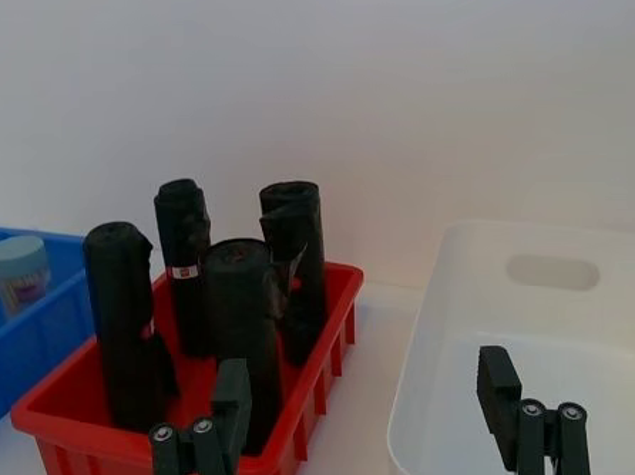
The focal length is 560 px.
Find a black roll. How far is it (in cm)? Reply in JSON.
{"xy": [140, 376], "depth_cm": 39.6}
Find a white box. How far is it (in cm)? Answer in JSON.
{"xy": [607, 322], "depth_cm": 49.6}
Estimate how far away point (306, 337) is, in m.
0.471
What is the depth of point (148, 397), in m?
0.408
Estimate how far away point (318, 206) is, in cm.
44.0
